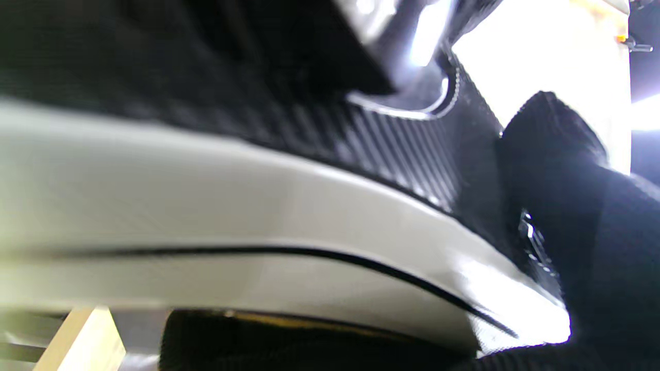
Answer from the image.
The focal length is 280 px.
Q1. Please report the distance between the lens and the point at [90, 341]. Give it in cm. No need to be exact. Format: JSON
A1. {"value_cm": 21}

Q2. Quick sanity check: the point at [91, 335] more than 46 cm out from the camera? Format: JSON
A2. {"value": false}

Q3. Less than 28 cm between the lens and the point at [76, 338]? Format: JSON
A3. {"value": true}

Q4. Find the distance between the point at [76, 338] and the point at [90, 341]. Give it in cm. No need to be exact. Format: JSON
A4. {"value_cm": 3}

